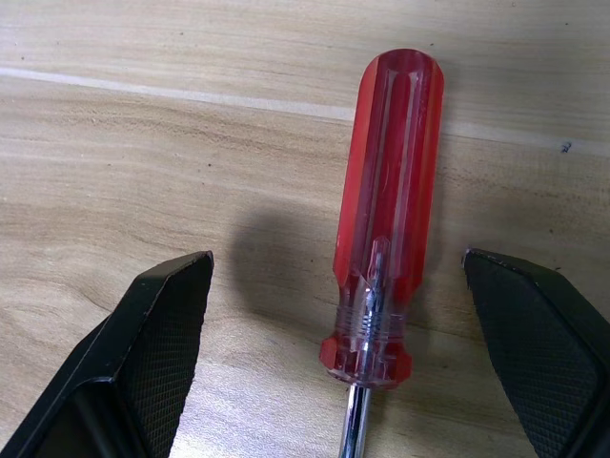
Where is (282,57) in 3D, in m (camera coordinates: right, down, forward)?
(-0.007, -0.062, 0.133)

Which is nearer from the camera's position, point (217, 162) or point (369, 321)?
point (369, 321)

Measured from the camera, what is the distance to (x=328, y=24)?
13.3cm

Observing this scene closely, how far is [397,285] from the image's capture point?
9.3 cm

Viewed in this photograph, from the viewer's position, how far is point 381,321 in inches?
3.62

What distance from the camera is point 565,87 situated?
0.12m

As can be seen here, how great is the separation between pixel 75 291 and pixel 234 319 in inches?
2.25

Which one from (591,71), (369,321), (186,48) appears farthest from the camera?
(186,48)

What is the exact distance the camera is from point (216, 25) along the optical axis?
14.1cm

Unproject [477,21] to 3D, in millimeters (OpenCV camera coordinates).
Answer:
(59, -71, 125)

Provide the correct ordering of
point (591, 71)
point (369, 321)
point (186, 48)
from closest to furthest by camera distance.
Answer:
point (369, 321) < point (591, 71) < point (186, 48)

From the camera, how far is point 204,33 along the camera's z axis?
0.14 metres

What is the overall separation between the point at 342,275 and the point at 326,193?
0.106 feet

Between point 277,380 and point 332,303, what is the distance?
2.7 cm

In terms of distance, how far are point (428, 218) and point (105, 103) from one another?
12.5cm

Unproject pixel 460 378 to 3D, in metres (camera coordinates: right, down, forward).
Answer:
(0.043, 0.040, 0.101)

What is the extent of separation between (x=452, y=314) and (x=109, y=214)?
0.12 metres

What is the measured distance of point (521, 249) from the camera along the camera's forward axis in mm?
107

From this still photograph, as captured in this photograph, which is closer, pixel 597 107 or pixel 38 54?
pixel 597 107

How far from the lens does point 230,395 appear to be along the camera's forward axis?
0.11 meters

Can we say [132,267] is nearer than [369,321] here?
No

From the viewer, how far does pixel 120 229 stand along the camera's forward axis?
0.13 meters
